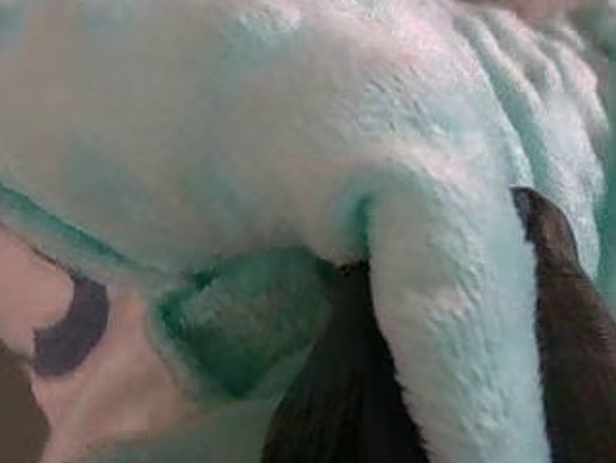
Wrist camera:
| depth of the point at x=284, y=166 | 0.08 m |
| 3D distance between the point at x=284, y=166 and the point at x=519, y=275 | 0.03 m |
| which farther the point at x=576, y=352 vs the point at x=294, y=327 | the point at x=294, y=327 |
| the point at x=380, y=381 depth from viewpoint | 0.06 m |
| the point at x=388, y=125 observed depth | 0.07 m |
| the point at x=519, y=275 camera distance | 0.07 m |
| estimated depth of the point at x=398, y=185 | 0.07 m |
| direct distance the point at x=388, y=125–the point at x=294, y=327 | 0.03 m |
